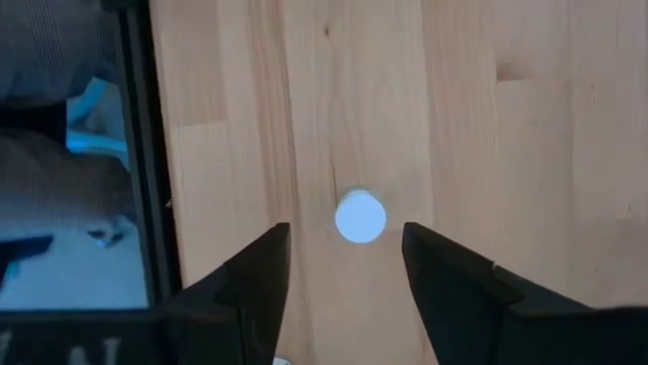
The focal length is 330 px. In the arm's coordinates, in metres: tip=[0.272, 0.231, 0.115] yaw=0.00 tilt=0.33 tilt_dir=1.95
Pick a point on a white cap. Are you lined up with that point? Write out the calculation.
White cap: at (360, 214)
Spot straight below the gripper: (359, 210)
Offset right in the picture: about 0.001 m
Offset up in the picture: about -0.002 m
Picture right, in the arm's axes = (cos(yaw), sin(yaw)) = (cos(0.00), sin(0.00)) = (1.000, 0.000)
Picture up, in the arm's axes = (-sin(yaw), cos(yaw)) = (0.000, 1.000)
Move = offset right * picture right + offset up * picture up = 0.001 * (1.000, 0.000) + (-0.002) * (0.000, 1.000) = (0.001, -0.002) m
Target = tip + move = (0.272, 0.231) + (0.001, -0.002) = (0.273, 0.229) m
Distance to move = sqrt(0.001^2 + (-0.002)^2) = 0.002 m
Lined up (within 0.02 m)? 0.002 < 0.02, so yes
